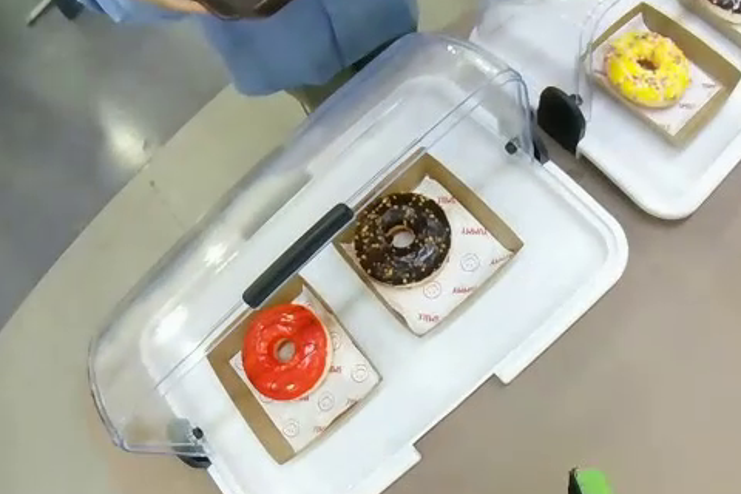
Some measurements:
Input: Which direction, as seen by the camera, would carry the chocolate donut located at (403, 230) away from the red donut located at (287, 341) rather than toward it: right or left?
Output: Right.
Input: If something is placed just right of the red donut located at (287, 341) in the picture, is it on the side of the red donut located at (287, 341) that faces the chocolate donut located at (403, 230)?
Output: Yes.
